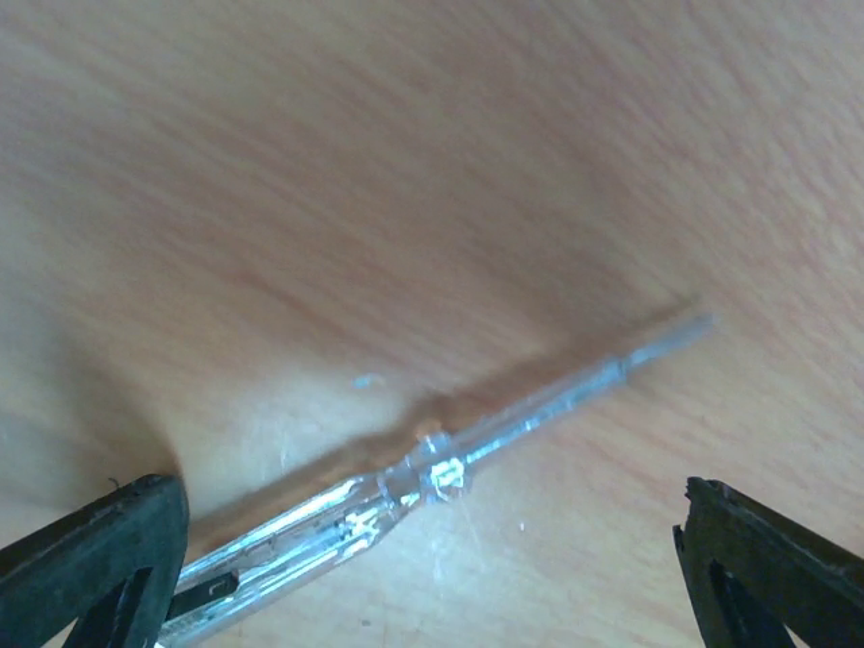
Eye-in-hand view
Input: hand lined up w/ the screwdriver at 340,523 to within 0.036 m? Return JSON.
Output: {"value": true}
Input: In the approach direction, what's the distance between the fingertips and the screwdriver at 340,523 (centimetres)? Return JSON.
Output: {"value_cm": 0.6}
